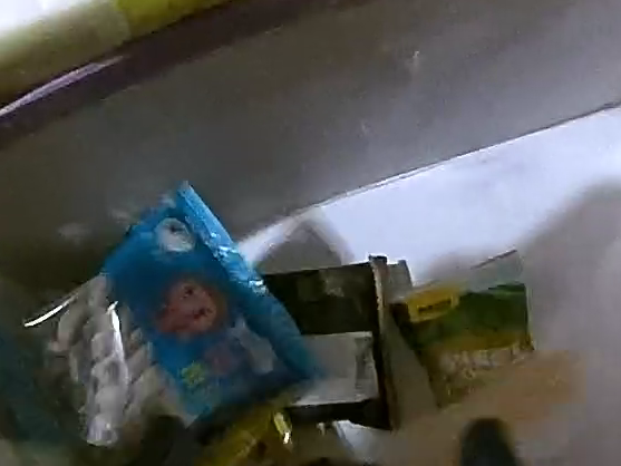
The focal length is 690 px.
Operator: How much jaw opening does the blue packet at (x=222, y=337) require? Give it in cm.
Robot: Roughly 4.2 centimetres.
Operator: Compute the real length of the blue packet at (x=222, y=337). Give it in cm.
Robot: Looks like 7.4 centimetres.
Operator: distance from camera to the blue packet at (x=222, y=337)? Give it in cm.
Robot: I'd estimate 22.2 centimetres.
